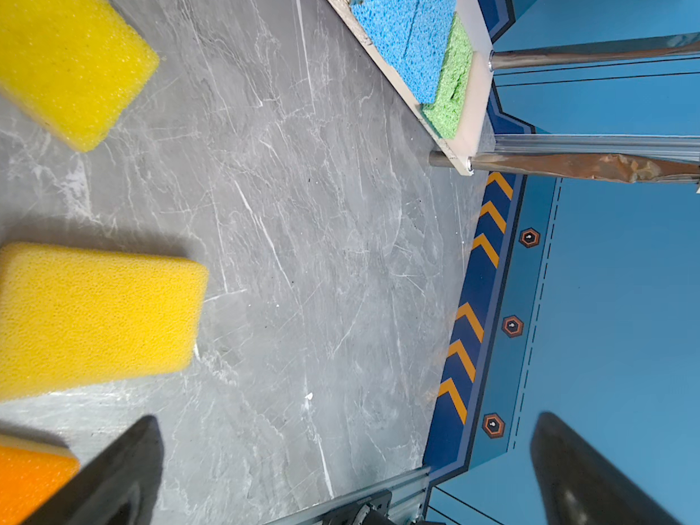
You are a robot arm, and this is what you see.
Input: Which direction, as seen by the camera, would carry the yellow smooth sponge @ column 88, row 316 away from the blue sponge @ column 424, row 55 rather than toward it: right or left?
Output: left
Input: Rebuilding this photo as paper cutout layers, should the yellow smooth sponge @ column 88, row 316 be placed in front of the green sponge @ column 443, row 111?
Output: yes
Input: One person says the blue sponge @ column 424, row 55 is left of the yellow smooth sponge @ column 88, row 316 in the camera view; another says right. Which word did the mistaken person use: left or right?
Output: left
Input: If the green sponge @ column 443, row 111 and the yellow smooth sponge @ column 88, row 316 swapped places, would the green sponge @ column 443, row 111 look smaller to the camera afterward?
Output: no
